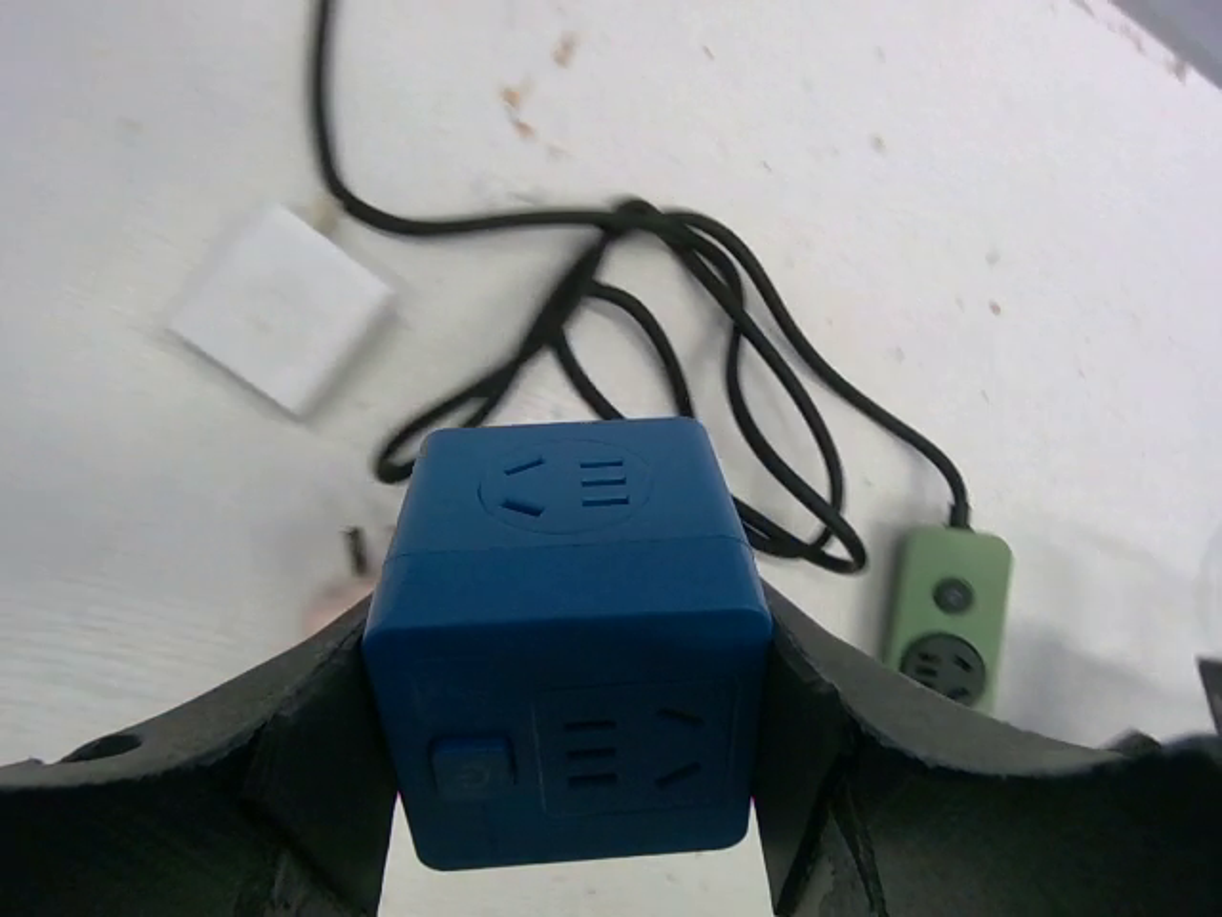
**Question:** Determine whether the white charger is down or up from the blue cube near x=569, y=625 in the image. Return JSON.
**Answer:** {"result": "up"}

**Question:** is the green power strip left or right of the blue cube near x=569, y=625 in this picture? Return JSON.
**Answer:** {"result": "right"}

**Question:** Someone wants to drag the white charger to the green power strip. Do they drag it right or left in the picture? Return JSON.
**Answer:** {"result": "right"}

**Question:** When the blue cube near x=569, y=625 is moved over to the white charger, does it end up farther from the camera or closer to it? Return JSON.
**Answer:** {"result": "farther"}

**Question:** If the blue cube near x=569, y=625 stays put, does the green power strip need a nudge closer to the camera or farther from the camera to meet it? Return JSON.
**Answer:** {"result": "closer"}

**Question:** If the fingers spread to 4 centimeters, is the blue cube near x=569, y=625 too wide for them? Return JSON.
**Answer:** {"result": true}

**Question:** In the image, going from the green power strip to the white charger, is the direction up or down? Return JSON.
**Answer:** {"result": "up"}

